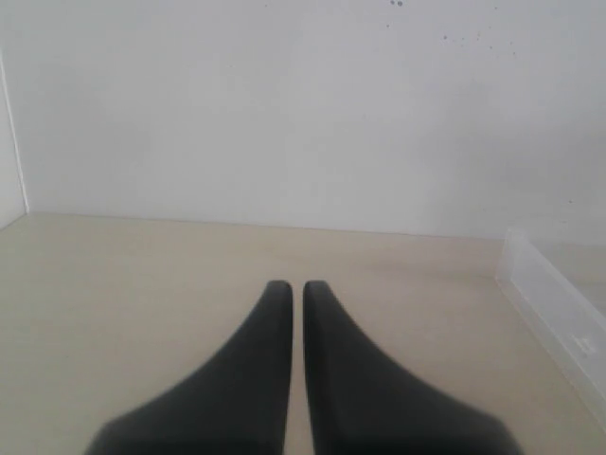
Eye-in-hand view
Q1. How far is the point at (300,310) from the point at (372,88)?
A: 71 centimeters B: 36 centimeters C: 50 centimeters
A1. C

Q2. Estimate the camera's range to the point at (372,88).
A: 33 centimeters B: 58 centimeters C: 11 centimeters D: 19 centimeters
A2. B

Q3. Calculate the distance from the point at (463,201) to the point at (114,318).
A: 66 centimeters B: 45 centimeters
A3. B

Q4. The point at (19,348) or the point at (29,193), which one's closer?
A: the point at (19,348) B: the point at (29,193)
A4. A

